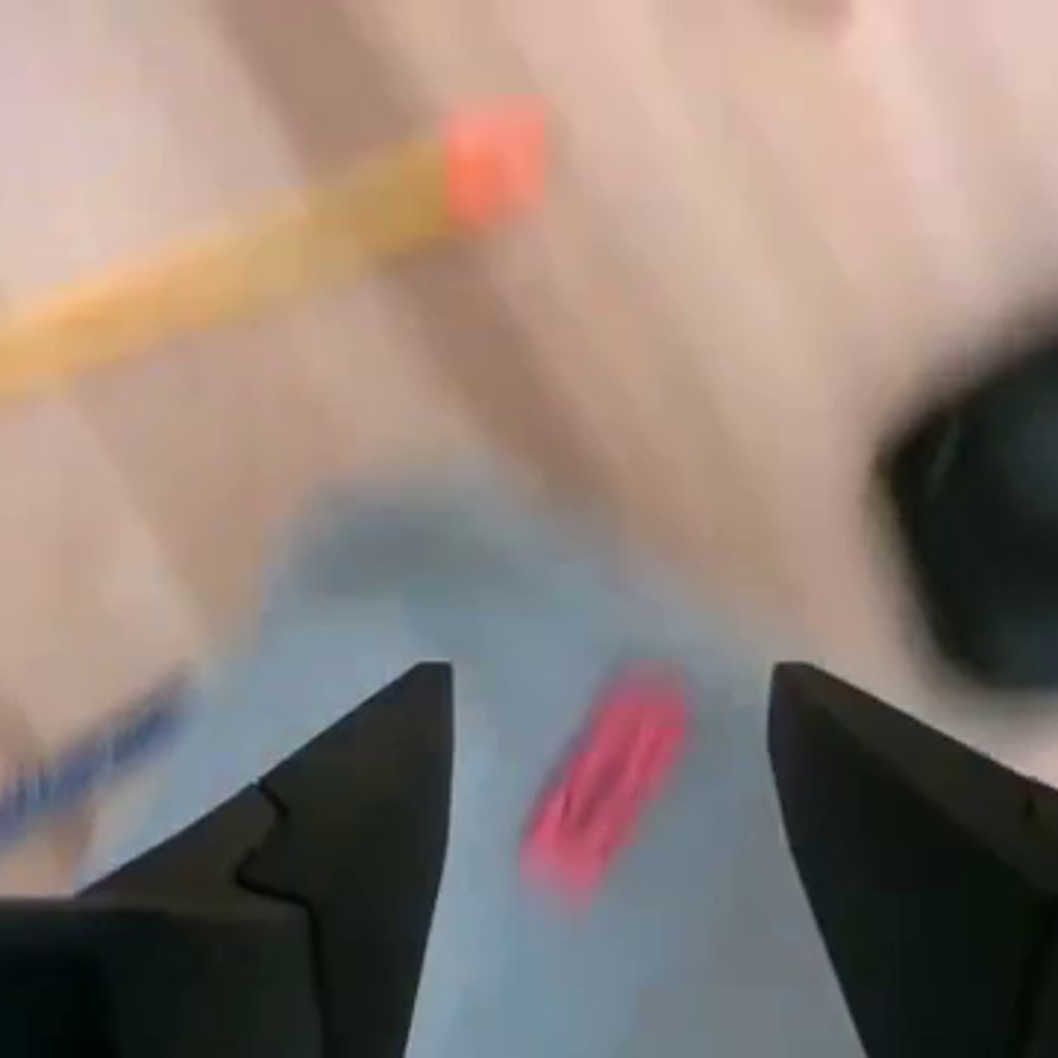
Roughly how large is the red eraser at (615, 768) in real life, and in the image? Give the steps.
Actual span ~ 5.9 cm
Endpoints: (547, 885), (670, 674)
Span in the image = sqrt((670 - 547)**2 + (885 - 674)**2) = 244 px
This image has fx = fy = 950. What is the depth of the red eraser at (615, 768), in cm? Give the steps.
Distance = focal length * actual span / span in the image = 950 * 5.9 / 244 = 23.0 cm
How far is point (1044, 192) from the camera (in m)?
0.230
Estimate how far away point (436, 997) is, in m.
0.228
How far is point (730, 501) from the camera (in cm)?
22.7
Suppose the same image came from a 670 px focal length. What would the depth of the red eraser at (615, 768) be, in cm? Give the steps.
Distance = focal length * actual span / span in the image = 670 * 5.9 / 244 = 16.2 cm
